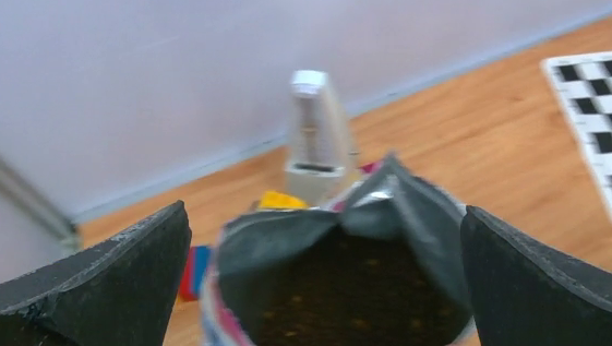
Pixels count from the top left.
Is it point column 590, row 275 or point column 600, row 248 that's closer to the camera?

point column 590, row 275

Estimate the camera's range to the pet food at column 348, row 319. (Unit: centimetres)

49.1 cm

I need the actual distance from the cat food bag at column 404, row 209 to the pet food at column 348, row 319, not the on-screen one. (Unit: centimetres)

16.9 cm

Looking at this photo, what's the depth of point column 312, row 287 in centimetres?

51.7 cm

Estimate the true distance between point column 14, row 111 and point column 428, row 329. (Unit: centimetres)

53.1 cm

